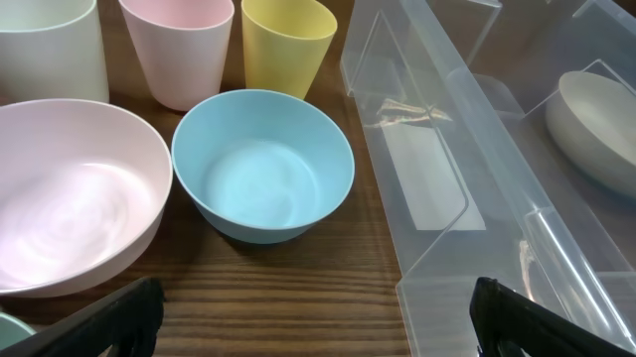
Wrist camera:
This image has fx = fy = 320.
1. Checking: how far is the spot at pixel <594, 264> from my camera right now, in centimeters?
28.8cm
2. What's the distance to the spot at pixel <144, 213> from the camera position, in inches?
8.3in
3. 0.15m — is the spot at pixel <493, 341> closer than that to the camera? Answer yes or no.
yes
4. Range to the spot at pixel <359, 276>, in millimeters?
227mm
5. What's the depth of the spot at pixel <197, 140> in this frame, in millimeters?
227mm
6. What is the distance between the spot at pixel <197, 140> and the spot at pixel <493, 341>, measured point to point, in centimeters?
20.7cm
